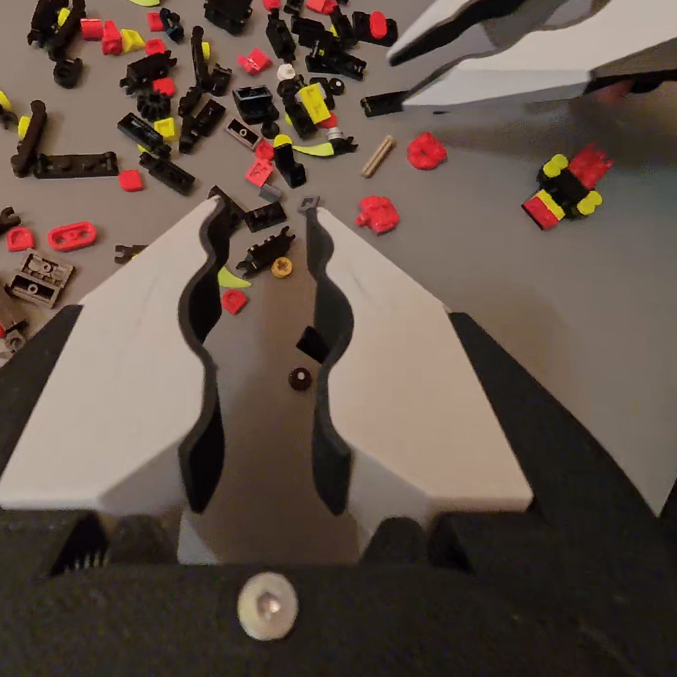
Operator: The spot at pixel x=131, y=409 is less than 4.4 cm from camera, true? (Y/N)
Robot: N.
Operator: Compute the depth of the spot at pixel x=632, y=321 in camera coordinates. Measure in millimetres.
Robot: 265 mm.
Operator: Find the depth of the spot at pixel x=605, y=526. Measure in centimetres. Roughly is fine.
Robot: 7 cm.
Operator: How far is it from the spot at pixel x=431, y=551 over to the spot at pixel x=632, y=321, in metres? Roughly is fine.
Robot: 0.23 m.
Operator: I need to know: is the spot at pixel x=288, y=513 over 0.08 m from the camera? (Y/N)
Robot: Y.
